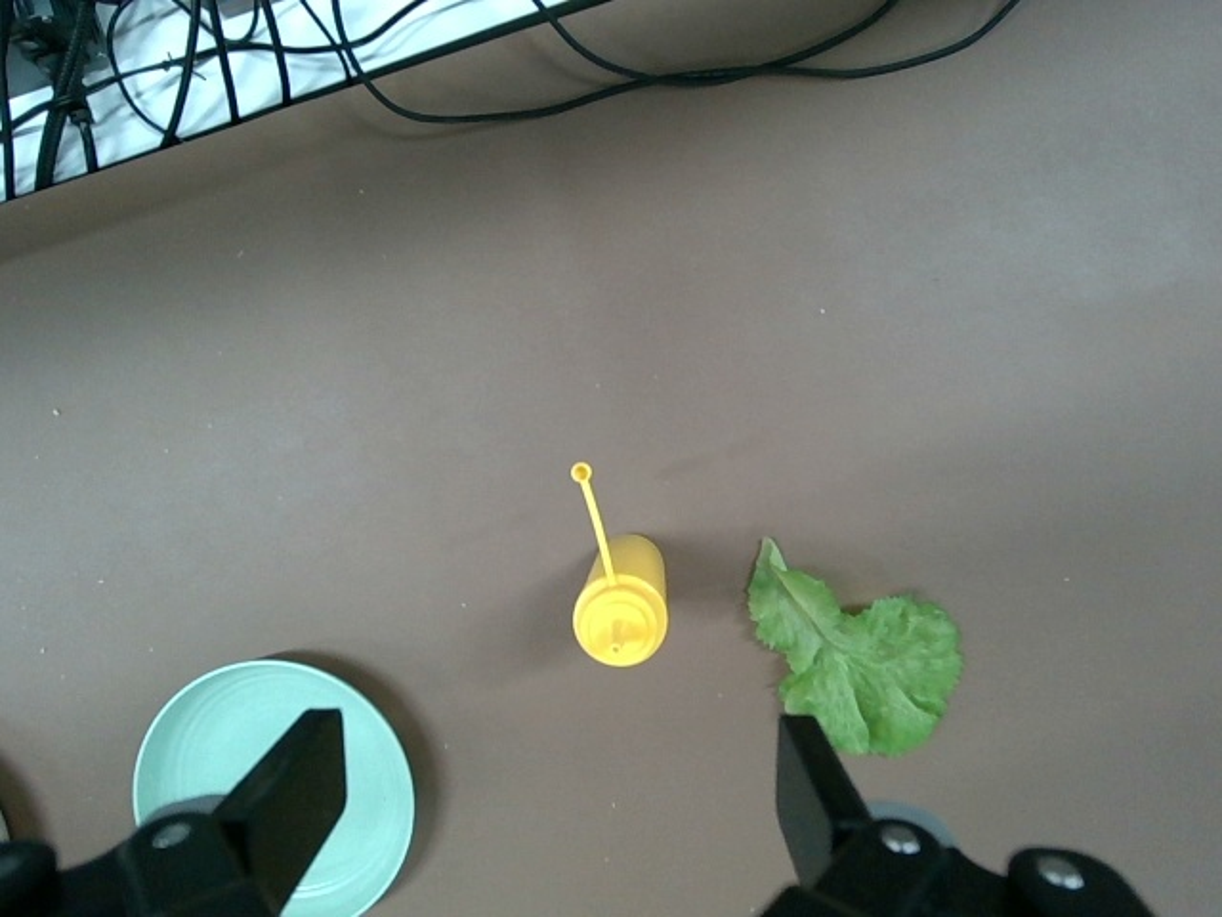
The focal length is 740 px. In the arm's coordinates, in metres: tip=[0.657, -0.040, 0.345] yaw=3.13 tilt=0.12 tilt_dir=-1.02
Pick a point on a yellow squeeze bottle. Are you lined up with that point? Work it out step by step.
Yellow squeeze bottle: pixel (621, 602)
Where the gripper would land: (619, 573)
Error right in the image ≈ 0.001 m
Error up in the image ≈ -0.011 m
Image right, in the arm's axes = (cos(yaw), sin(yaw)) = (cos(3.13), sin(3.13)) = (-1.000, 0.012)
Image up, in the arm's axes = (-sin(yaw), cos(yaw)) = (-0.012, -1.000)
Move = error right · image right + error up · image up = 0.001 · (-1.000, 0.012) + (-0.011) · (-0.012, -1.000) = (-0.001, 0.011) m
Target = tip + move = (0.657, -0.040) + (-0.001, 0.011) = (0.656, -0.029) m
Distance to move = √((-0.001)² + 0.011²) = 0.011 m
Lined up (within 0.02 m)? 0.011 < 0.02, so yes
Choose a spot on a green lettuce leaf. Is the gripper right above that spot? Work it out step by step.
Green lettuce leaf: pixel (875, 673)
Where the gripper would land: (619, 573)
Error right in the image ≈ 0.164 m
Error up in the image ≈ -0.089 m
Image right, in the arm's axes = (cos(yaw), sin(yaw)) = (cos(3.13), sin(3.13)) = (-1.000, 0.012)
Image up, in the arm's axes = (-sin(yaw), cos(yaw)) = (-0.012, -1.000)
Move = error right · image right + error up · image up = 0.164 · (-1.000, 0.012) + (-0.089) · (-0.012, -1.000) = (-0.163, 0.091) m
Target = tip + move = (0.657, -0.040) + (-0.163, 0.091) = (0.494, 0.051) m
Distance to move = √((-0.163)² + 0.091²) = 0.187 m
Lined up (within 0.02 m)? 0.187 ≥ 0.02, so no
